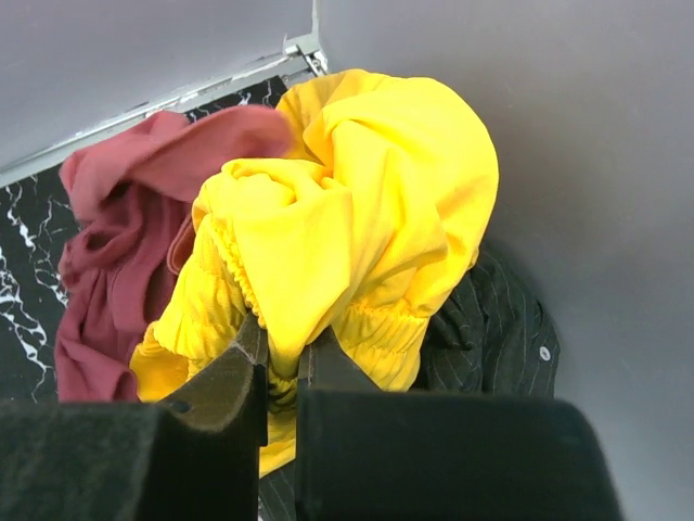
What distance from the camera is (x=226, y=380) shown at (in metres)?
0.086

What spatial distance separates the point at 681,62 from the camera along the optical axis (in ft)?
0.794

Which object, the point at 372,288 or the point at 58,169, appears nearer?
the point at 372,288

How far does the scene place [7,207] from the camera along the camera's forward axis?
0.494 meters

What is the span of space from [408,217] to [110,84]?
505 millimetres

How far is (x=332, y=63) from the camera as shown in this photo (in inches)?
23.90

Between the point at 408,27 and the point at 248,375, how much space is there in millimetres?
411

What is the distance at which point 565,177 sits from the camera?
0.342m

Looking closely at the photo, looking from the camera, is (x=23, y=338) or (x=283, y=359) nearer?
(x=283, y=359)

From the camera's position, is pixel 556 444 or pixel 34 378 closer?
pixel 556 444

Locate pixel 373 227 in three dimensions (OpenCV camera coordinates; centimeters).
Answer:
(0.7, -0.9, 13.4)

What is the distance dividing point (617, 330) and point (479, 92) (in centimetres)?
21.0

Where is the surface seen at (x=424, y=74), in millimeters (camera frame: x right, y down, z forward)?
(70, -169, 434)

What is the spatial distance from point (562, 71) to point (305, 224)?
25.8 centimetres

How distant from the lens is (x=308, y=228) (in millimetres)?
121

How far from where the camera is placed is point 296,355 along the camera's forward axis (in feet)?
0.360

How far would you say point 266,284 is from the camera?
0.118m
